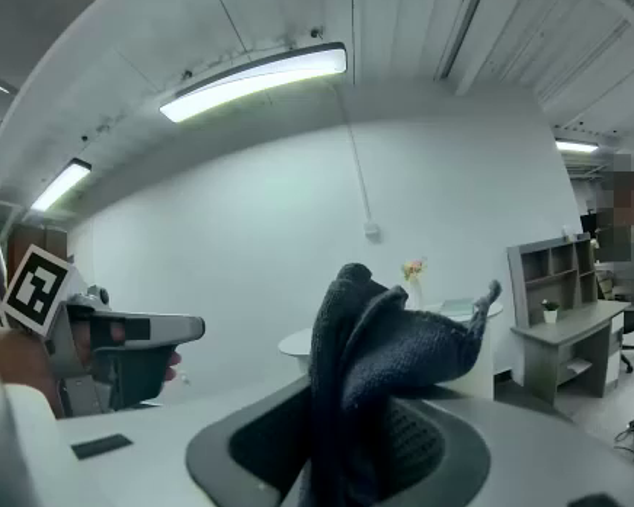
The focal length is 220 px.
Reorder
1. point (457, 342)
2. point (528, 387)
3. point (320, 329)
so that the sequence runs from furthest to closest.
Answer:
point (528, 387) → point (320, 329) → point (457, 342)

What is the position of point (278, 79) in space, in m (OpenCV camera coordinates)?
(-0.246, -1.048, 1.152)

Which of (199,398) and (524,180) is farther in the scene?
(199,398)

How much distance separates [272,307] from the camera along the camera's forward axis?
1486mm

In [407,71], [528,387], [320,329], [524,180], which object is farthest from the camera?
[407,71]

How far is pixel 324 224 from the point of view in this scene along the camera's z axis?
147.8cm

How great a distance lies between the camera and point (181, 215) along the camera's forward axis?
5.526ft

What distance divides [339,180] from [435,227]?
28.64 inches

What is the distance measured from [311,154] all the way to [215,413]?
7.228 feet

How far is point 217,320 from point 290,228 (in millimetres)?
874

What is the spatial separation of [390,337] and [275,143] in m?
1.790

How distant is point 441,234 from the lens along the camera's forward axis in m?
1.352

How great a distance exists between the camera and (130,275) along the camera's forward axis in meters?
1.733

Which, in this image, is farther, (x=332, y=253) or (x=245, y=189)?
(x=245, y=189)

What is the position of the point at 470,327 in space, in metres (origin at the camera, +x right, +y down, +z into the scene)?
(0.061, 0.029, 0.073)

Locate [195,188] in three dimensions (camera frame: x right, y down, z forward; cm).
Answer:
(-99.1, -54.0, 168.5)

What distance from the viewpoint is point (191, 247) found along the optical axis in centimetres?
164.0

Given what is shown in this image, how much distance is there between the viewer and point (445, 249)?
1.339 metres

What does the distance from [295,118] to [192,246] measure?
4.184 feet

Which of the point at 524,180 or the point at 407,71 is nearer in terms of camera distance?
the point at 524,180

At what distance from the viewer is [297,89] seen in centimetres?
159.0

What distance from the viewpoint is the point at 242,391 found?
1.488 metres

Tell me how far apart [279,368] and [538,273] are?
79.03 inches
